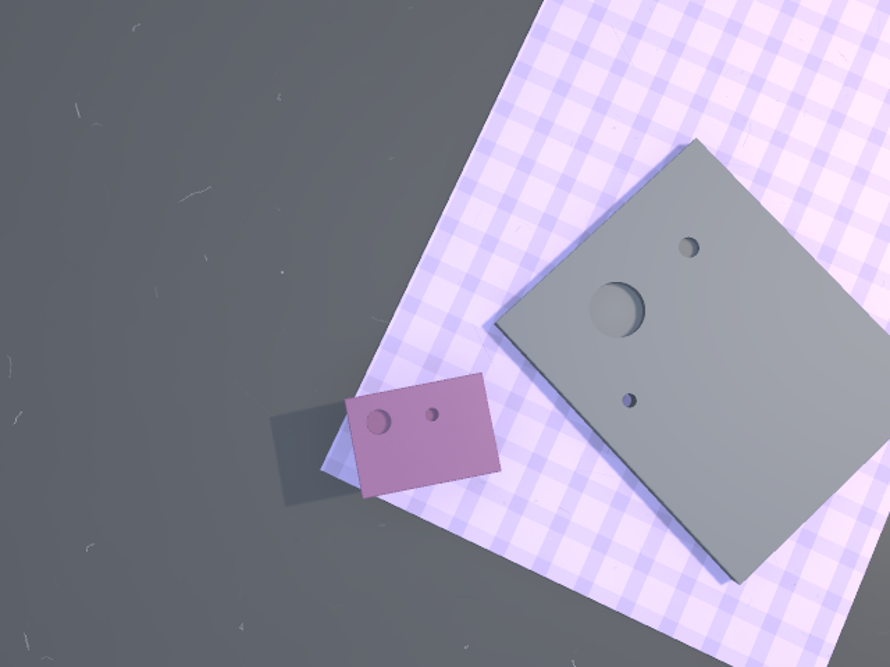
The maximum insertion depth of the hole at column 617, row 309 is 0.006 m.
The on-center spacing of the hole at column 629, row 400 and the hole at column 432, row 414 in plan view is 0.108 m.
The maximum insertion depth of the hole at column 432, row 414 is 0.003 m.
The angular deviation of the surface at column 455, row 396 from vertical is 90°.
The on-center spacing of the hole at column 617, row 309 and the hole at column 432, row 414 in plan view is 0.116 m.
